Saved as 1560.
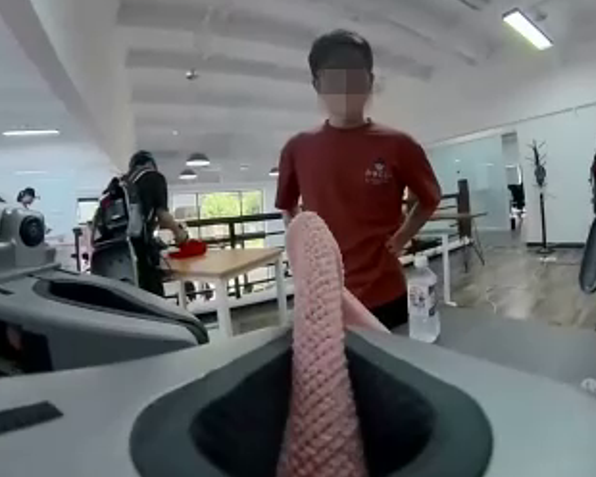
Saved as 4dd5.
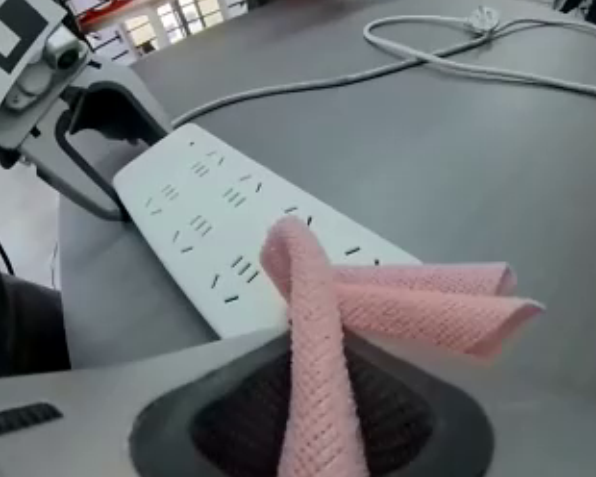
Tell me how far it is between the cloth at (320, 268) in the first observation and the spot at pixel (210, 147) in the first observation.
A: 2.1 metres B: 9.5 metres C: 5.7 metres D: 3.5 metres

C: 5.7 metres

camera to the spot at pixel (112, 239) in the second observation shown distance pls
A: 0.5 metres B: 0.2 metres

B: 0.2 metres

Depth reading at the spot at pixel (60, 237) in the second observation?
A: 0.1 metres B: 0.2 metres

B: 0.2 metres

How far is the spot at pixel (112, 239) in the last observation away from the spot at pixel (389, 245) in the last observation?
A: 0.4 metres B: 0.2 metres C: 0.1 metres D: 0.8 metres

B: 0.2 metres

